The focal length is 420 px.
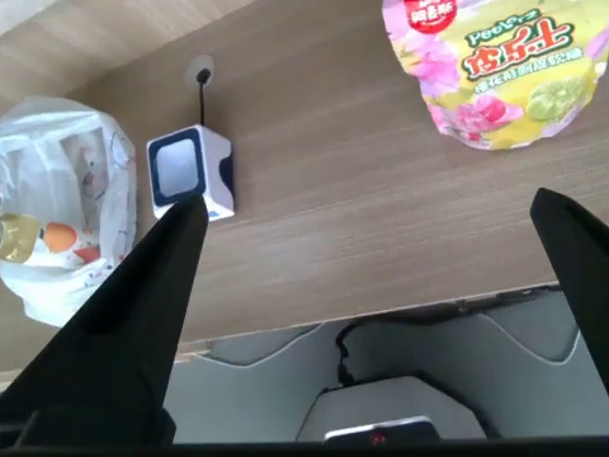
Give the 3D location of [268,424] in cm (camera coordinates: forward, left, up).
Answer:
(122.9, 10.5, -58.0)

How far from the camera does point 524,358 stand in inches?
38.71

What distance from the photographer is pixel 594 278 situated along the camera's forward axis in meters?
0.088

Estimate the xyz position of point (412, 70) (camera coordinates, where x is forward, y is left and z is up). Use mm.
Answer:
(325, -87, 127)

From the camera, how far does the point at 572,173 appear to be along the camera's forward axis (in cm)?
38.1

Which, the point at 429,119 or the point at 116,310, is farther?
the point at 429,119

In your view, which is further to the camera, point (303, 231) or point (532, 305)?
point (532, 305)

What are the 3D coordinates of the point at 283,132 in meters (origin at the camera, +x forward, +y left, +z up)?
(0.547, 0.027, 0.126)

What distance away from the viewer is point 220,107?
23.85 inches

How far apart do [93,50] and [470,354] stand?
104.3cm

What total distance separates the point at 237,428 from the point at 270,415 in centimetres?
12.3

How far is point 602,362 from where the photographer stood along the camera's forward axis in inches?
3.37

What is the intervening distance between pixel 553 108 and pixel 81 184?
0.674 metres

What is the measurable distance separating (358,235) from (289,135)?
0.169 meters

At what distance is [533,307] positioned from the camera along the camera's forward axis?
1.000 metres

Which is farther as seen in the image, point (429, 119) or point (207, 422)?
point (207, 422)

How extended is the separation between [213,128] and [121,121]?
19.3 centimetres

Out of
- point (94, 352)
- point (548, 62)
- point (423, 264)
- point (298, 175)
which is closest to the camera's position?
point (94, 352)

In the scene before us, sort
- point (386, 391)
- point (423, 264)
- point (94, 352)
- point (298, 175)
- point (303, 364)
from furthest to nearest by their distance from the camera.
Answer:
1. point (303, 364)
2. point (386, 391)
3. point (298, 175)
4. point (423, 264)
5. point (94, 352)

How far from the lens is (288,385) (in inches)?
48.38

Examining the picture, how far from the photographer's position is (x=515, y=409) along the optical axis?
3.170 feet

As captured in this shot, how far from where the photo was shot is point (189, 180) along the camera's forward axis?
52.3 cm

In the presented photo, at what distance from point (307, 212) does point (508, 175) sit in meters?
0.229
